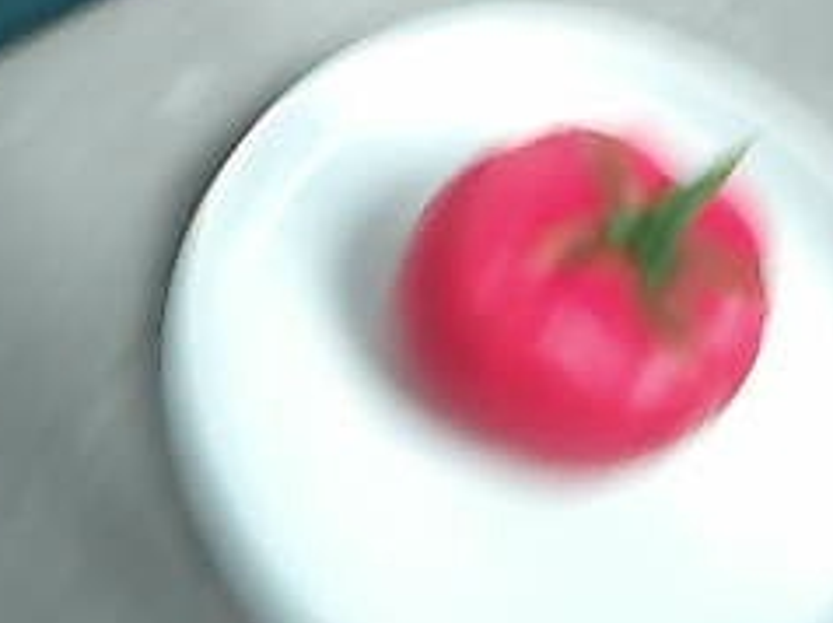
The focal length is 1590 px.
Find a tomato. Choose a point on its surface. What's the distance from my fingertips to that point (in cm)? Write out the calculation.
Where the fingertips would meet: pixel (435, 502), depth: about 12.3 cm
Tomato: pixel (579, 292), depth: about 32.7 cm
Forward = object depth - fingertip depth = 32.7 - 12.3 = 20.4 cm
Right of the fingertips: about 3.1 cm
Down from the fingertips: about 0.6 cm
Straight-line distance = sqrt(forward^2 + right^2 + down^2) = sqrt(20.4^2 + 3.1^2 + 0.6^2) = 20.6 cm
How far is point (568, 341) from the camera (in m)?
0.324
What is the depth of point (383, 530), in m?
0.344
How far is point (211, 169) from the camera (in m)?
0.385
